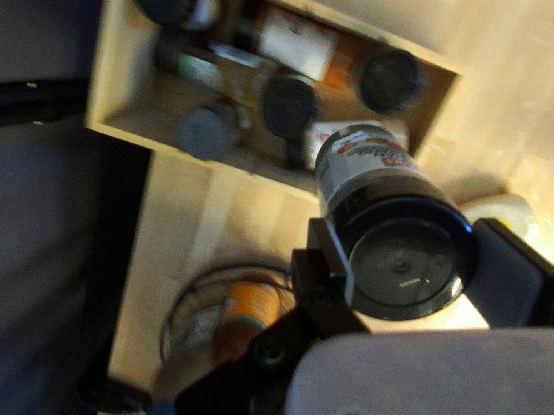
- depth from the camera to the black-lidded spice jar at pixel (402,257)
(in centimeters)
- around 15.4 centimeters
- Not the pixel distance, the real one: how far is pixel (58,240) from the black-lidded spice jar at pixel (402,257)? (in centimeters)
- around 59.3 centimeters
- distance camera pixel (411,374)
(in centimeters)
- around 7.4 centimeters
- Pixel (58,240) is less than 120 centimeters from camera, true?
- yes
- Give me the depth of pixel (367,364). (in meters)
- around 0.076 meters
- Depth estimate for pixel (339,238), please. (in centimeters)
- around 15.2 centimeters
